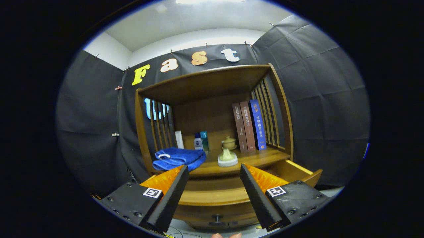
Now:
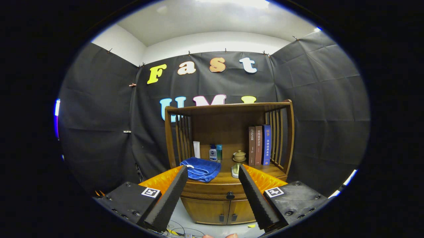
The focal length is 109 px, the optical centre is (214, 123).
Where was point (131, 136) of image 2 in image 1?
[119, 139]
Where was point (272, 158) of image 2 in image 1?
[268, 141]
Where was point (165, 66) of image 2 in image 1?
[148, 66]
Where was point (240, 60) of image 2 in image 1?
[222, 52]
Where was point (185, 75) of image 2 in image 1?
[168, 72]
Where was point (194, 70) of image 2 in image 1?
[176, 66]
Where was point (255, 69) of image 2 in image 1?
[237, 58]
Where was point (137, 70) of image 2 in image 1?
[123, 74]
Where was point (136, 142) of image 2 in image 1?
[125, 145]
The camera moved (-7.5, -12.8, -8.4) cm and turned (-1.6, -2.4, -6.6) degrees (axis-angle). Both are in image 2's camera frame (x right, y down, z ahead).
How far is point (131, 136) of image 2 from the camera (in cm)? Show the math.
Same point in image 1: (119, 139)
Lens distortion: too large to triangulate
Depth by eye ≈ 108.3 cm
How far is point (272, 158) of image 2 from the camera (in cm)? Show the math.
Same point in image 1: (268, 141)
Lens distortion: too large to triangulate
Depth by eye ≈ 57.0 cm
